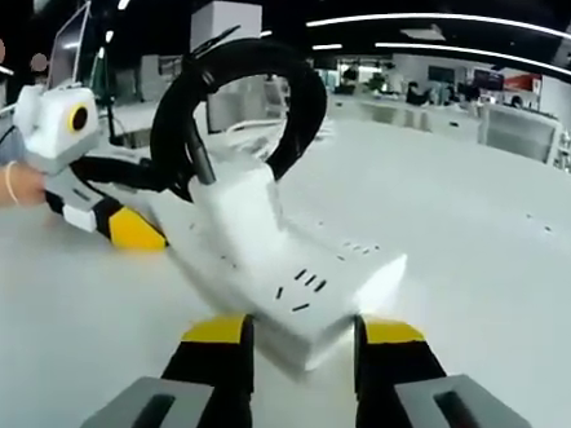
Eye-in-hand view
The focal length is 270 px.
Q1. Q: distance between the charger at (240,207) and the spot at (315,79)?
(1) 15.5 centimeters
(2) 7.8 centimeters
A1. 2

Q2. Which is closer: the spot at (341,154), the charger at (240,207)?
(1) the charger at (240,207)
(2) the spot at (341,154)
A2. 1

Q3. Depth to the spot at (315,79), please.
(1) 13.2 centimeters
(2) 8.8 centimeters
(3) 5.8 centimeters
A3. 1

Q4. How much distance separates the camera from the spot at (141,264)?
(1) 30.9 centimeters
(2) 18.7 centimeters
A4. 2

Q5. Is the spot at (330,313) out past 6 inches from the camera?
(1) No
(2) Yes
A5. 1

